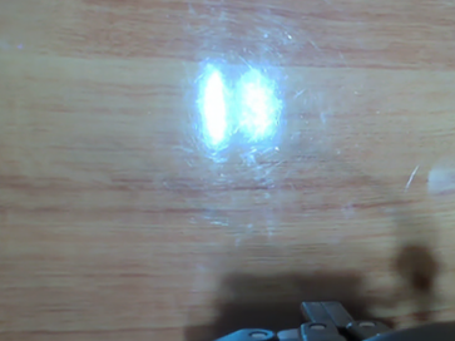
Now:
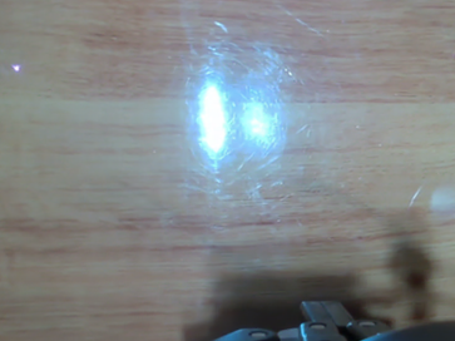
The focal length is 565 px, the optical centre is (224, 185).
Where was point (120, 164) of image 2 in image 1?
[115, 124]
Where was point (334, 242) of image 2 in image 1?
[328, 209]
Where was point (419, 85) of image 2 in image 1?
[420, 52]
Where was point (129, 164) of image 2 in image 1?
[124, 124]
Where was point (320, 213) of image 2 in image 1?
[315, 179]
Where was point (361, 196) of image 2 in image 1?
[357, 163]
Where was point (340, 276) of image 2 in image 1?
[333, 243]
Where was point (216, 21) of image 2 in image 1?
out of view
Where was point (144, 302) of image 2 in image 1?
[136, 263]
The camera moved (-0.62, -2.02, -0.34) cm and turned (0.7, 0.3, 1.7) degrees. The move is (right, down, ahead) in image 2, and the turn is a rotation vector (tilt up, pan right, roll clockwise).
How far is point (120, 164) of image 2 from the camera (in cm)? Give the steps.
Match in image 1: (115, 124)
Lens distortion: small
Without the rotation = (115, 124) rotated by (-0.7, -0.3, -1.7) degrees = (110, 134)
Parallax in y = 134 - 164 = -30 px
Pixels from centre = 134 - 185 = -51 px
Depth = (focal length × move down - pixels from centre × move ahead) / parallax = (565 × (-2.02) - (-51) × (-0.34)) / (-30) = (-1141.3 - 17.34) / (-30) = -1158.64 / (-30) = 38.6 cm
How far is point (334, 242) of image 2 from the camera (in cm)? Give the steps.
Match in image 1: (328, 209)
Lens distortion: small
Without the rotation = (328, 209) rotated by (-0.7, -0.3, -1.7) degrees = (326, 213)
Parallax in y = 213 - 242 = -29 px
Pixels from centre = 213 - 185 = 28 px
Depth = (focal length × move down - pixels from centre × move ahead) / parallax = (565 × (-2.02) - 28 × (-0.34)) / (-29) = (-1141.3 - (-9.52)) / (-29) = -1131.78 / (-29) = 39.0 cm
